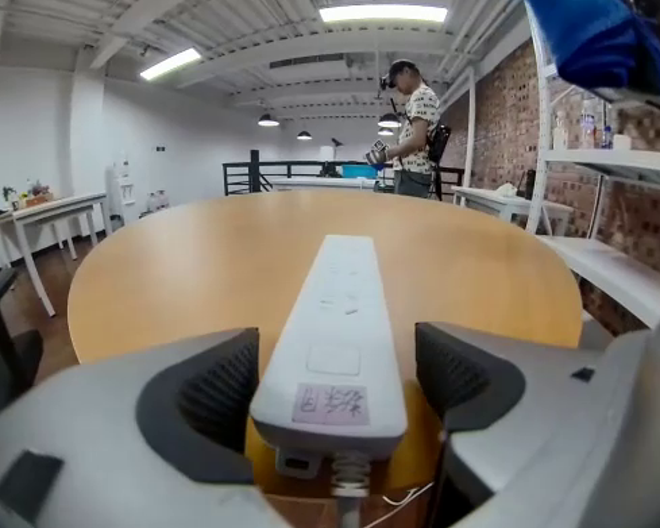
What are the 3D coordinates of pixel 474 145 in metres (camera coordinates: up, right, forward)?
(1.705, 2.189, 2.342)

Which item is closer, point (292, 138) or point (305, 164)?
point (305, 164)

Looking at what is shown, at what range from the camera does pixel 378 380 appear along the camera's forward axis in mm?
68

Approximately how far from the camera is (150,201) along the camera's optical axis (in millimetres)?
2464

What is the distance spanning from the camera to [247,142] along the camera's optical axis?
4.106 m

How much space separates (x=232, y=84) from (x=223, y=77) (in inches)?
13.46

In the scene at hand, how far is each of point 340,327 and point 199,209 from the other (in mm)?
574

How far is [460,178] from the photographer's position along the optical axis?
2.580 m

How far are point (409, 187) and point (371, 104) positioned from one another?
13.431ft

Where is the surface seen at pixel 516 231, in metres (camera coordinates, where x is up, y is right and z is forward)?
(0.061, 0.447, 0.385)

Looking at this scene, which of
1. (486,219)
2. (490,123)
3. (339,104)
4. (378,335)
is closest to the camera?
(378,335)

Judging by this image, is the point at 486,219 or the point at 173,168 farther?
the point at 173,168

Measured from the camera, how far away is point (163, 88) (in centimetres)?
203.9

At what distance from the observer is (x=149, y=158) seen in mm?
2320

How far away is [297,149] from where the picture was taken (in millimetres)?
4450

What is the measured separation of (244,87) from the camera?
300.9 cm

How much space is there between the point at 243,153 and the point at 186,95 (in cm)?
178.3

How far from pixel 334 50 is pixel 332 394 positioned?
333.8 centimetres

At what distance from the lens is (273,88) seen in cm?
310.9

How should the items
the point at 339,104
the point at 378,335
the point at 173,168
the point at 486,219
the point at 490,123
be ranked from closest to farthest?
1. the point at 378,335
2. the point at 486,219
3. the point at 490,123
4. the point at 173,168
5. the point at 339,104

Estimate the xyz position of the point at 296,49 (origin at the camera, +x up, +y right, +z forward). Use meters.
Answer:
(2.903, -0.476, 1.852)

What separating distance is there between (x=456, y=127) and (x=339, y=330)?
4.168 meters

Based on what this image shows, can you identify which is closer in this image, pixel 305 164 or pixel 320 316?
pixel 320 316
